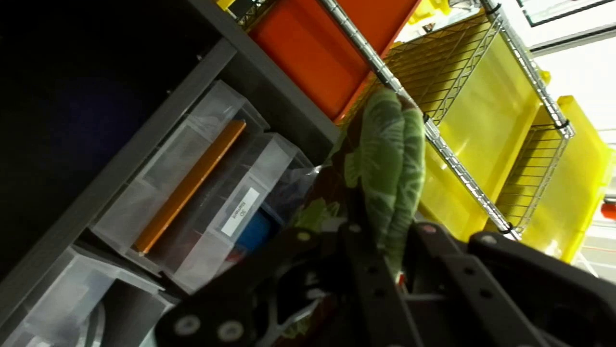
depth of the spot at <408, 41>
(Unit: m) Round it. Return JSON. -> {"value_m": 0.99}
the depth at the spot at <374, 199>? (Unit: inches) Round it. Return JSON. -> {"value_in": 5}
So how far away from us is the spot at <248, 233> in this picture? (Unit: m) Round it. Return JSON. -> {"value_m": 0.59}
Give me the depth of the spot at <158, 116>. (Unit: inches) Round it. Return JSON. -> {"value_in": 16}
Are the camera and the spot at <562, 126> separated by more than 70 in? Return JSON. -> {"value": false}
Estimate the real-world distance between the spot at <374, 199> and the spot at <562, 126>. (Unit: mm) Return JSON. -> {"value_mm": 960}
